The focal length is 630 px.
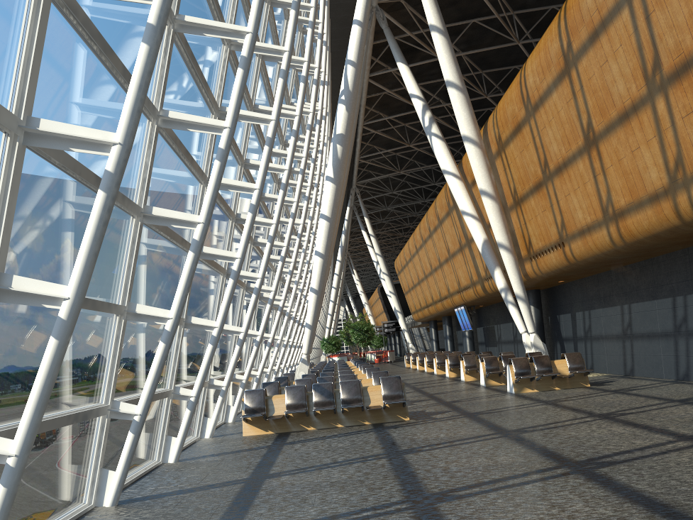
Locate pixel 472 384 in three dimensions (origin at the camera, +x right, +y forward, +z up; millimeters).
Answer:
(4010, 19647, -3952)

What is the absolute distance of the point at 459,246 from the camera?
1073 inches

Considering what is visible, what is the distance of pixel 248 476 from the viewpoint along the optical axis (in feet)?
25.2

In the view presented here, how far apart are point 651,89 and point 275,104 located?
6.35 m

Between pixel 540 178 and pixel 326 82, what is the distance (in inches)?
332

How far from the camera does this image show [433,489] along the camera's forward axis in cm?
607

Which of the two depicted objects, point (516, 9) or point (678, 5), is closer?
point (678, 5)

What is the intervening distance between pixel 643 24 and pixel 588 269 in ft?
25.7

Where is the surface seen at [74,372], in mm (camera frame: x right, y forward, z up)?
(-2643, 5981, -1091)

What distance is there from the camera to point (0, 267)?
4376 millimetres

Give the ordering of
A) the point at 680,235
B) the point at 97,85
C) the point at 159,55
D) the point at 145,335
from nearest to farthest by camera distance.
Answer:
the point at 97,85 < the point at 159,55 < the point at 145,335 < the point at 680,235

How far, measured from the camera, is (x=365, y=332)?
171 feet

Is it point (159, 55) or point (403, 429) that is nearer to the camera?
point (159, 55)

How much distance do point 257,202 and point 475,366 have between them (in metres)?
13.5

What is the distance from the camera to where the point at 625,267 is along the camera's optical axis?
1715 cm

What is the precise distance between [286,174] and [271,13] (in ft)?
11.8

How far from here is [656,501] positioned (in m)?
4.95

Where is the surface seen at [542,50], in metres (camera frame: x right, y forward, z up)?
(4.36, 14.52, 4.62)

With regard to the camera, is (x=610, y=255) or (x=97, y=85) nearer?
(x=97, y=85)

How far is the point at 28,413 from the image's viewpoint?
4181 mm

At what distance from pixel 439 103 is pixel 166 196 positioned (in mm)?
38188

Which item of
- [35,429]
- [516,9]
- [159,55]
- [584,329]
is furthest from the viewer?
[516,9]

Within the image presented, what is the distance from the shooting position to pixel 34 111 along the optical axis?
4.78m
